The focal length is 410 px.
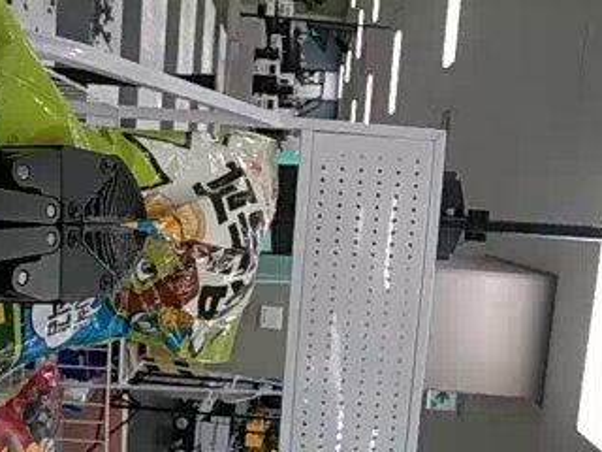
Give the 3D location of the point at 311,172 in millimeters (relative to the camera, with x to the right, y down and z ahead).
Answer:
(13, -71, 539)

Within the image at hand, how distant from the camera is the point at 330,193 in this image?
1.776 feet

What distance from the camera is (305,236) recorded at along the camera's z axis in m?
0.544

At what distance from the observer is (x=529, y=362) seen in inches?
91.47

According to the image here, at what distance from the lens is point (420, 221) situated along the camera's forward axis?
547 millimetres

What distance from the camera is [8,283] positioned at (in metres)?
0.123

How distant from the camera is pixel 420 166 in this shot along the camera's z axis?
542 millimetres

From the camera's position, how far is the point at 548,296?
7.555ft

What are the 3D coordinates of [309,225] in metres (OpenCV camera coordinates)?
(0.010, -0.001, 0.542)

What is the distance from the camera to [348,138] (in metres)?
0.537

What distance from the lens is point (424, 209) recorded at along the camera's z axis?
0.546 m
